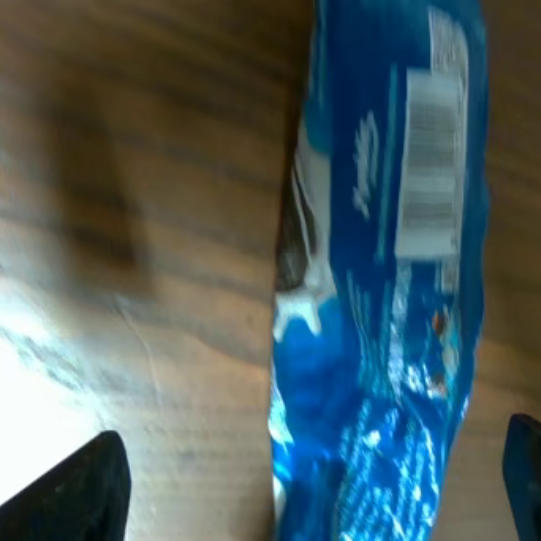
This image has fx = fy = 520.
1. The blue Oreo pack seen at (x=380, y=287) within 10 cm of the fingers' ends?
Yep
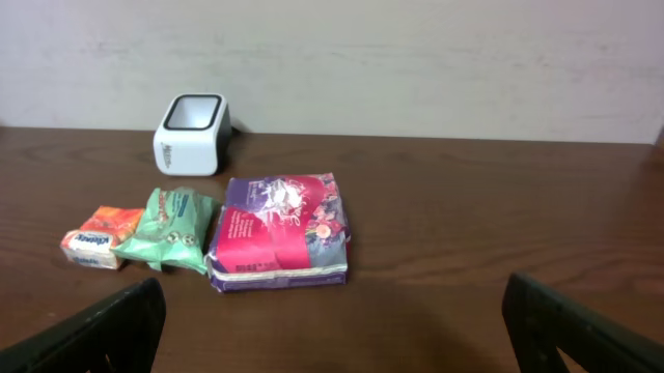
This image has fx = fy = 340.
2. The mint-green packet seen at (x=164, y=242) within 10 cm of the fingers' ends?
Nope
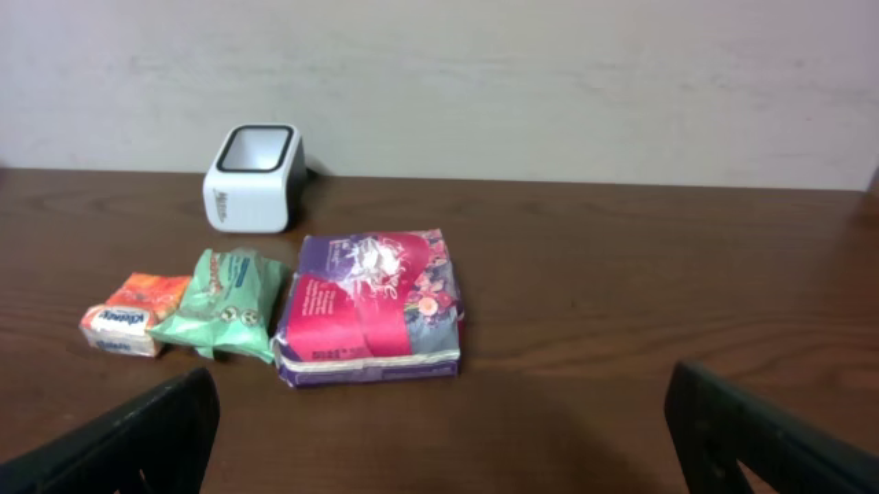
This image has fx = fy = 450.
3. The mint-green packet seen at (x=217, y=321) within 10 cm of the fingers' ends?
Nope
